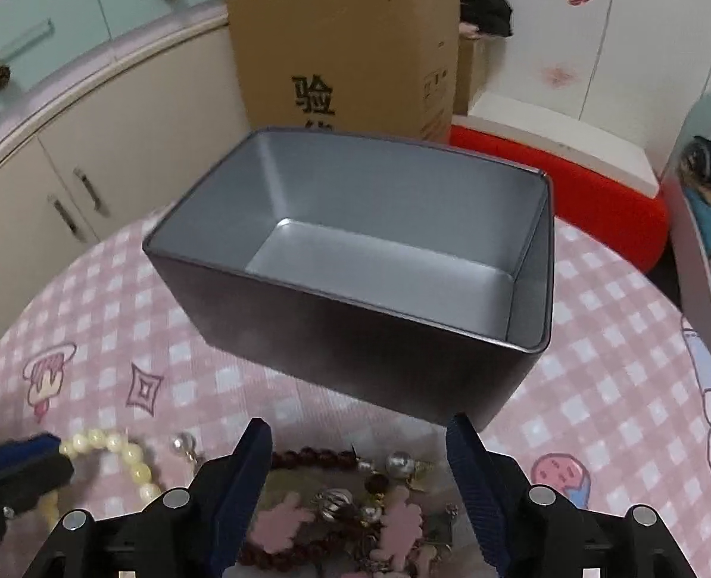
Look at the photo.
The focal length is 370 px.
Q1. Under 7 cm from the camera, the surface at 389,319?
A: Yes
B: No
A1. B

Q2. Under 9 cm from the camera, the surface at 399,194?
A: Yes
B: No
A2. B

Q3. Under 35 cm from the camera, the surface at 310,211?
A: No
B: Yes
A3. B

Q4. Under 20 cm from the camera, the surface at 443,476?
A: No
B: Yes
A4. B

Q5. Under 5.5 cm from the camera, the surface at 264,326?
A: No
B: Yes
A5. A

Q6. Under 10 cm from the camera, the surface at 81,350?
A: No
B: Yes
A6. A

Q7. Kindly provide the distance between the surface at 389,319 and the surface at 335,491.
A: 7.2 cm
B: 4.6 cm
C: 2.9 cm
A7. A

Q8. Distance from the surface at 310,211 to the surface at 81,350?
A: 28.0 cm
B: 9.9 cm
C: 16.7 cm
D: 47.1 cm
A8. C

